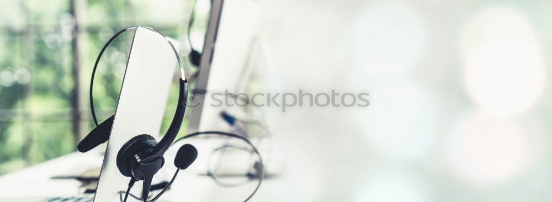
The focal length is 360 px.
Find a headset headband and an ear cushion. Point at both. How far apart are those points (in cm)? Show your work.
Headset headband: pixel (178, 113), depth ~ 42.0 cm
Ear cushion: pixel (133, 150), depth ~ 40.4 cm
Gap across the image ~ 6.2 cm
Depth gap = 42.0 - 40.4 = 1.6 cm
Total distance = sqrt(gap across the image**2 + depth gap**2) = sqrt(6.2**2 + 1.6**2) = 6.4 cm
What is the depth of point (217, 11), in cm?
53.0
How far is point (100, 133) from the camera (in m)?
0.44
